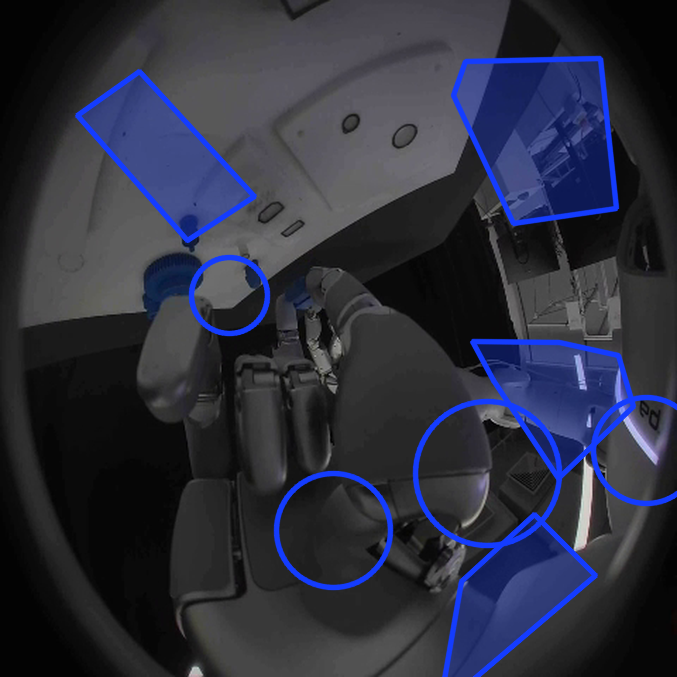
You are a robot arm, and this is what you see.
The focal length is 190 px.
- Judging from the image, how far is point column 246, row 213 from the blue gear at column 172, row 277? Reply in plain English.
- Around 8.5cm, point to point.
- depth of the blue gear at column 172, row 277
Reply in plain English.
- 13.2cm.
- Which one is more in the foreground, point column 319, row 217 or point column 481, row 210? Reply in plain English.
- The nearer one is point column 319, row 217.
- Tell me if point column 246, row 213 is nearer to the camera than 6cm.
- nope
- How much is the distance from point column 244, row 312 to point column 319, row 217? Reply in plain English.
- Estimated: 26.5cm.
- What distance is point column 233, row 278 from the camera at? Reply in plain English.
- The depth is 22.7cm.
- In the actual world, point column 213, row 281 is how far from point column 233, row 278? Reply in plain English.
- Estimated: 2.8cm.
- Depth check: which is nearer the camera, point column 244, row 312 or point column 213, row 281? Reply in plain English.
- It looks like point column 213, row 281 is nearer.
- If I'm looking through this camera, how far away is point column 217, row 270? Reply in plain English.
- The depth is 19.0cm.
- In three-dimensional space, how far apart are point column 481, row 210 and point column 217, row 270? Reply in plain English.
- Around 176.7cm, point to point.
